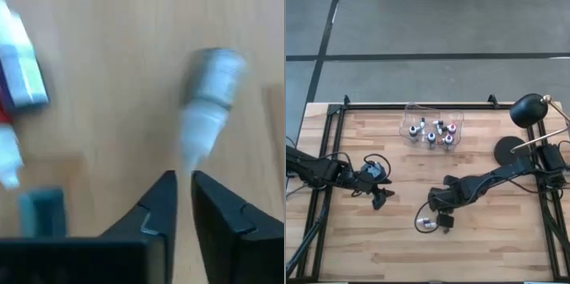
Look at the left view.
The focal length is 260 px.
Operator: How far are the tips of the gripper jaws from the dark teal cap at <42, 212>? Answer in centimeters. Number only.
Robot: 6.3
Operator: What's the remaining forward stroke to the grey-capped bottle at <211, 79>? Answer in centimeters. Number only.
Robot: 2.0
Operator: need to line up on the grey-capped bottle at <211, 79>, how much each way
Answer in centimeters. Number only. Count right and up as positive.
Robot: (1.0, 4.2)
